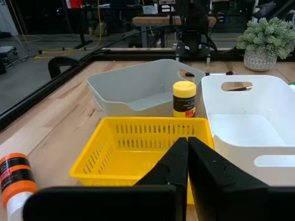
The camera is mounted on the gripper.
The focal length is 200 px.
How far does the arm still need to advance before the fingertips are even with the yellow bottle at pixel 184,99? About 0.176 metres
